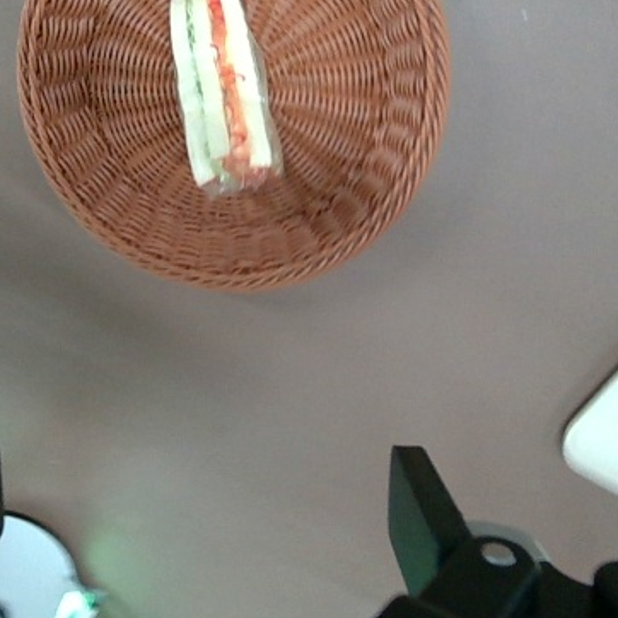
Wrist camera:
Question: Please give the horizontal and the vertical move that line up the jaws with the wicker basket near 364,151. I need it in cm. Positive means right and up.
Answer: [10.0, 6.4]

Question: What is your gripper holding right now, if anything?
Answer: Nothing

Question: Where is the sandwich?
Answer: In the wicker basket

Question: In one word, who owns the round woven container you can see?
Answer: Unknown

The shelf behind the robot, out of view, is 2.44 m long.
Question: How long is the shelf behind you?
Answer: The shelf behind me is 2.44 m long.

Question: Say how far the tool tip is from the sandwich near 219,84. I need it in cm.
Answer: 28.5

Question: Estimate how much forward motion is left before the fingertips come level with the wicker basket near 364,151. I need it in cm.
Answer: 34.8

